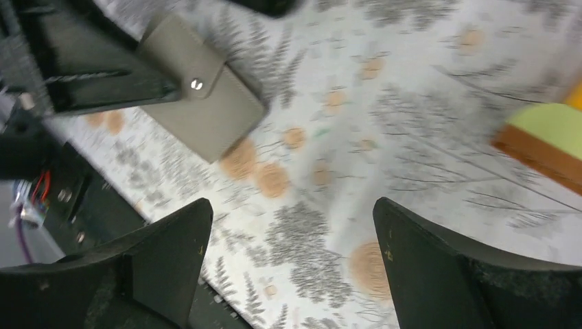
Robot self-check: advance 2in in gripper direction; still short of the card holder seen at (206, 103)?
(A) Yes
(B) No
A
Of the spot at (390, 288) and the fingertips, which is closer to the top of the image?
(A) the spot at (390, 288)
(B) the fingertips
B
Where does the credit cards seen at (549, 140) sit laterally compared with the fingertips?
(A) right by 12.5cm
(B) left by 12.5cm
A
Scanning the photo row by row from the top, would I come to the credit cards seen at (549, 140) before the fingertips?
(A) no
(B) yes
B
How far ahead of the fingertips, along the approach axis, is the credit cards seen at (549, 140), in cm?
2.0cm
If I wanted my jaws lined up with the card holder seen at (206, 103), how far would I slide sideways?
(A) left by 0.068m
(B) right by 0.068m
A
